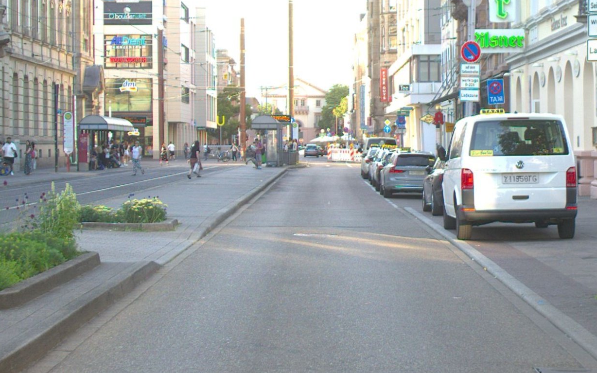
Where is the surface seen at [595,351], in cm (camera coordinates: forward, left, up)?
(1261, -225, -124)

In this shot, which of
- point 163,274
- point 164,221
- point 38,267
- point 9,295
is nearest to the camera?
point 9,295

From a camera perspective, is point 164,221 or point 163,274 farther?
point 164,221

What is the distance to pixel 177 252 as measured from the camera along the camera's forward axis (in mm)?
22409

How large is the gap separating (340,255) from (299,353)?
987cm

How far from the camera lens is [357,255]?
73.2 feet

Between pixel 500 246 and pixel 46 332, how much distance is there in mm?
12981

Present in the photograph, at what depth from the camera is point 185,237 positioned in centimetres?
2569

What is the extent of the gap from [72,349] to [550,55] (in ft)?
145

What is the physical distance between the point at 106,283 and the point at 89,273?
0.98 meters

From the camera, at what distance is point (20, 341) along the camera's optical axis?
11.3m

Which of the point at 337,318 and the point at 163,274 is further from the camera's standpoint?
the point at 163,274

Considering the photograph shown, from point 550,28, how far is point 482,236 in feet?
95.4

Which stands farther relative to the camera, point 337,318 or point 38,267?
point 38,267

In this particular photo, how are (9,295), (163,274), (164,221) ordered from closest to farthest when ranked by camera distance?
1. (9,295)
2. (163,274)
3. (164,221)

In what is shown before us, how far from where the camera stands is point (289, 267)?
20030 mm

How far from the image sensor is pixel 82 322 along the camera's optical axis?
43.2 feet

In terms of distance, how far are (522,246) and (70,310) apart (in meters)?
11.4

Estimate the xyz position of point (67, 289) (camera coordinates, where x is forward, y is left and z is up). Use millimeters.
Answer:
(15124, 2087, -923)

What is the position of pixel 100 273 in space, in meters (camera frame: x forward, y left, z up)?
(17.08, 2.02, -0.88)

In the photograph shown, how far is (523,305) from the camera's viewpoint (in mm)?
15981

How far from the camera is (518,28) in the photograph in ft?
184

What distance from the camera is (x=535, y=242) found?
24838 mm
